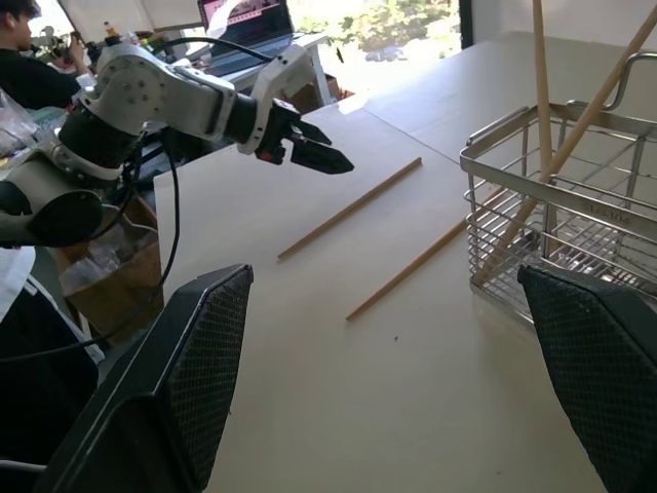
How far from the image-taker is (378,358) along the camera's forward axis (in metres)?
0.323

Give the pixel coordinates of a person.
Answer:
(15, 21)

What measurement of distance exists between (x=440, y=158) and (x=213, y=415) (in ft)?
1.669

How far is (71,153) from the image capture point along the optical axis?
1.101 feet

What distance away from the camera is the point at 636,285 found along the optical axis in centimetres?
29.9

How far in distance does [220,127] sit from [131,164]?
0.090 meters

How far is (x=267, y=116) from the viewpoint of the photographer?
0.390 metres

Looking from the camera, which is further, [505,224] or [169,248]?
[169,248]

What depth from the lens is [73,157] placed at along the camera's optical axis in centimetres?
33.6

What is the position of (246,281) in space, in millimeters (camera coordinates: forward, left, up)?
(95, 18, -8)

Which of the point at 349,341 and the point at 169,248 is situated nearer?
the point at 349,341

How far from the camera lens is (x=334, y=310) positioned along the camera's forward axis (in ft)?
1.231

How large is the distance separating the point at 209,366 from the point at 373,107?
0.705 meters

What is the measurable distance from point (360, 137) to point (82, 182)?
0.414 metres

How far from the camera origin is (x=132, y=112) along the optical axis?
0.333 meters

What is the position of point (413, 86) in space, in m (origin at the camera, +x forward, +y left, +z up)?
(0.731, -0.163, 0.289)

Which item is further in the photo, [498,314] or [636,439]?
[498,314]

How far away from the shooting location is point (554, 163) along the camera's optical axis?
27.6 cm
